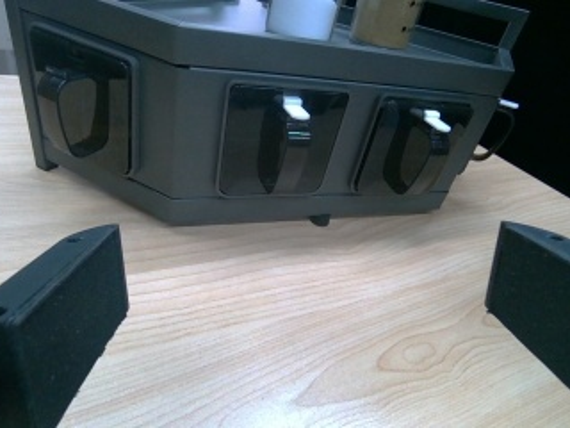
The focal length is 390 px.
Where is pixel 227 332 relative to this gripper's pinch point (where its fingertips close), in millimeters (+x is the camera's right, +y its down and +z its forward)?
(-35, 56, 94)

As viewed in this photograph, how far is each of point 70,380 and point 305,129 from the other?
184mm

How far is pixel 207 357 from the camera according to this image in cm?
19.2

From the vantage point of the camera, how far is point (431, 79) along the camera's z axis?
0.268m

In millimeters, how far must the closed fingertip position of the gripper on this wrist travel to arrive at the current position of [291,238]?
176

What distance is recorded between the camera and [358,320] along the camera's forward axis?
0.237m

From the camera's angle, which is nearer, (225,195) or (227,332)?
(227,332)

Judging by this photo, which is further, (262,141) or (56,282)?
(262,141)

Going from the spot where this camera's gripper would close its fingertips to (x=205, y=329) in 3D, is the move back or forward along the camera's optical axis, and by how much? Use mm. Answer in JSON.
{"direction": "forward", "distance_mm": 92}

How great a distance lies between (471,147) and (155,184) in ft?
0.817

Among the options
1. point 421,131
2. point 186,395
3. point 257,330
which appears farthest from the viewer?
point 421,131

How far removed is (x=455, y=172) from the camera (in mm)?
334

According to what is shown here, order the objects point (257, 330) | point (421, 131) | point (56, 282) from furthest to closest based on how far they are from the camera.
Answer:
1. point (421, 131)
2. point (257, 330)
3. point (56, 282)

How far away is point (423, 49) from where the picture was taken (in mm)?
404

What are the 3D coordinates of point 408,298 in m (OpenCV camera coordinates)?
(0.083, 0.057, 0.263)

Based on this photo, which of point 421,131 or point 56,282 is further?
point 421,131

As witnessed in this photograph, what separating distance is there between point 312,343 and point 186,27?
0.179 m

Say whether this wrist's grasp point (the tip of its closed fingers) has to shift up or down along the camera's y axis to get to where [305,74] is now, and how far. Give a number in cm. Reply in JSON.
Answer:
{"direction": "up", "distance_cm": 9.1}

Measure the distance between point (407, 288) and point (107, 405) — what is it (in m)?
0.196

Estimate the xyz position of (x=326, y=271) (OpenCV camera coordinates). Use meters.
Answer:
(0.028, 0.040, 0.266)

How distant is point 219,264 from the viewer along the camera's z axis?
0.820 feet

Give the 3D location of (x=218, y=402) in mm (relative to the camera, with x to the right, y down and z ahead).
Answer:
(-31, 86, 175)

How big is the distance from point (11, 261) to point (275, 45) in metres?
0.194

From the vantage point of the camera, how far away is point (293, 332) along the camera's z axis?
218 millimetres

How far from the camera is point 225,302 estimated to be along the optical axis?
0.225 metres

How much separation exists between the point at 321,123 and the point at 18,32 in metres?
0.198

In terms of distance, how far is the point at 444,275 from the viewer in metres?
0.293
